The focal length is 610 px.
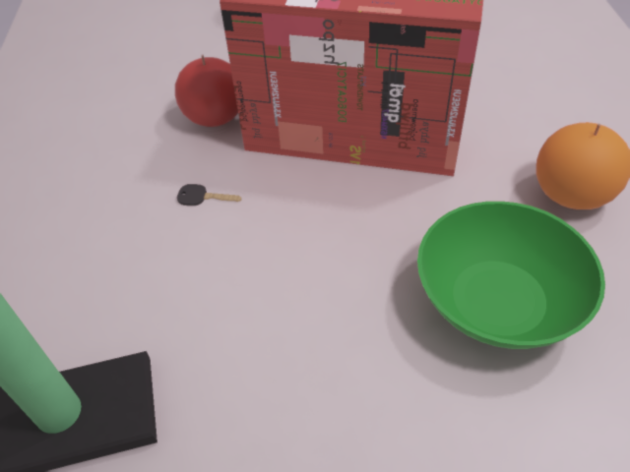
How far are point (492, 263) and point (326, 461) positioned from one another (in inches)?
8.02

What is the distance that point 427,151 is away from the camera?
1.768 feet

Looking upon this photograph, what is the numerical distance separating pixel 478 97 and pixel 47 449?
501mm

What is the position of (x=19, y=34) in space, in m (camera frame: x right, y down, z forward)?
(-0.363, -0.247, 0.749)

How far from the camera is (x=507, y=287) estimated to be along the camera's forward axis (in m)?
0.467

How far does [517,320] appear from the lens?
0.448m

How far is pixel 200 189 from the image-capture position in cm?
55.3

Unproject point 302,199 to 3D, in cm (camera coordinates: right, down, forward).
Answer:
(-1.1, -3.3, 54.4)

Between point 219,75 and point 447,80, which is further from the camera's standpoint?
point 219,75

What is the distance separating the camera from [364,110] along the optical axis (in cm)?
52.1

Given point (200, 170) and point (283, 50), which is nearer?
point (283, 50)

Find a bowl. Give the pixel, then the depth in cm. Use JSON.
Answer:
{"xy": [511, 274], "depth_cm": 47.5}

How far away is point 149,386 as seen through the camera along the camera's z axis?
0.415 meters

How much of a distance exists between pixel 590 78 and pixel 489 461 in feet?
1.445

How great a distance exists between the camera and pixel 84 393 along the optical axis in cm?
41.2

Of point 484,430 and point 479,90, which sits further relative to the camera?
point 479,90

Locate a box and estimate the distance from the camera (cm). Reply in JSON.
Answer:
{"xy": [353, 79], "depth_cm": 49.9}

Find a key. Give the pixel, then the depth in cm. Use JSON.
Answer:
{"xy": [200, 195], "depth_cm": 54.8}

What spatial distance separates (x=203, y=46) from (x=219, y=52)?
24 millimetres

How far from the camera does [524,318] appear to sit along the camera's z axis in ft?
1.472
